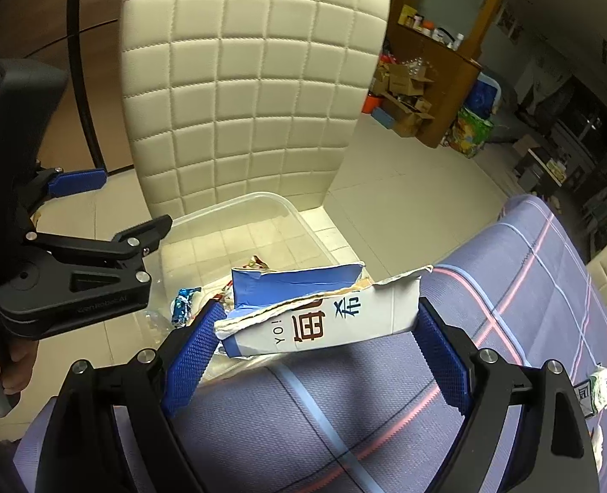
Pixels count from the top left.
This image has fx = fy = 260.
Depth estimate for point (484, 119), please.
=> approximately 1.86 m
What's the depth of point (406, 86) in this frame?
=> approximately 1.64 m
How far off is point (431, 161) from whoever took this picture?
=> approximately 1.82 m
What's the depth of point (438, 251) in this frame?
=> approximately 1.30 m
please estimate depth for point (342, 79)
=> approximately 0.35 m
From the camera, how far is point (298, 344)?
=> approximately 0.10 m
Estimate the true distance between point (298, 344) and point (342, 79).
=> approximately 0.40 m
